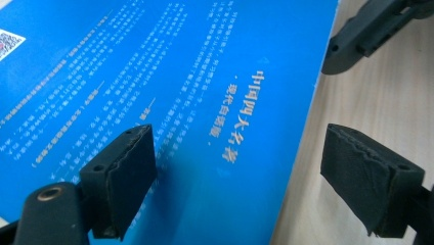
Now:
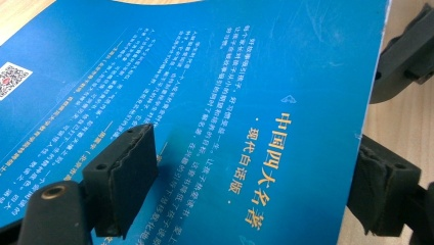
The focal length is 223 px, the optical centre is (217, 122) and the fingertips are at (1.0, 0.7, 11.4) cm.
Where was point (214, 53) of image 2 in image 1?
[200, 23]
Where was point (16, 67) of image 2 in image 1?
[10, 34]
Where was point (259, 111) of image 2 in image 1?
[238, 70]
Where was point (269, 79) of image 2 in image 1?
[246, 45]
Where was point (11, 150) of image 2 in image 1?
[10, 106]
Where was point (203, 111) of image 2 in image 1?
[188, 72]
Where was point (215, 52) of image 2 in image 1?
[201, 23]
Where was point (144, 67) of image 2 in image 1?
[134, 34]
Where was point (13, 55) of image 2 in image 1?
[7, 23]
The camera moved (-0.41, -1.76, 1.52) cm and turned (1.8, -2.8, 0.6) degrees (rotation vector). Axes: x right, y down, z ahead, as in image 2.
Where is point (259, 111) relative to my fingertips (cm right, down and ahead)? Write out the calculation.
Match in image 1: (238, 70)
Lens distortion: small
Without the rotation = (238, 70) rotated by (-1.8, 2.8, -0.6) degrees = (248, 77)
Shift in y = 77 - 111 = -34 px
Pixels from centre = 77 - 122 = -45 px
Depth = (focal length * move down - pixels from centre * move ahead) / shift = (223 * (-1.76) - (-45) * 1.52) / (-34) = (-392.48 - (-68.4)) / (-34) = -324.08 / (-34) = 9.5 cm
Right of the camera = (x - centre x) * depth / focal length = (259 - 217) * 9.5 / 223 = 1.8 cm
Down from the camera = (y - centre y) * depth / focal length = (111 - 122) * 9.5 / 223 = -0.5 cm
Offset = (right, down, depth) - fingertips = (1.8, -0.5, 9.5) - (1.0, 0.7, 11.4) = (0.8, -1.2, -1.9) cm
Between the fingers? maybe
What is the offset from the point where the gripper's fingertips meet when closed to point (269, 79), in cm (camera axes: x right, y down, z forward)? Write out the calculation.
Match in image 1: (246, 45)
Lens distortion: small
Without the rotation = (246, 45) rotated by (-1.8, 2.8, -0.6) degrees = (256, 52)
Shift in y = 52 - 79 = -27 px
Pixels from centre = 52 - 122 = -70 px
Depth = (focal length * move down - pixels from centre * move ahead) / shift = (223 * (-1.76) - (-70) * 1.52) / (-27) = (-392.48 - (-106.4)) / (-27) = -286.08 / (-27) = 10.6 cm
Right of the camera = (x - centre x) * depth / focal length = (269 - 217) * 10.6 / 223 = 2.5 cm
Down from the camera = (y - centre y) * depth / focal length = (79 - 122) * 10.6 / 223 = -2.0 cm
Offset = (right, down, depth) - fingertips = (2.5, -2.0, 10.6) - (1.0, 0.7, 11.4) = (1.5, -2.7, -0.8) cm
Between the fingers? no
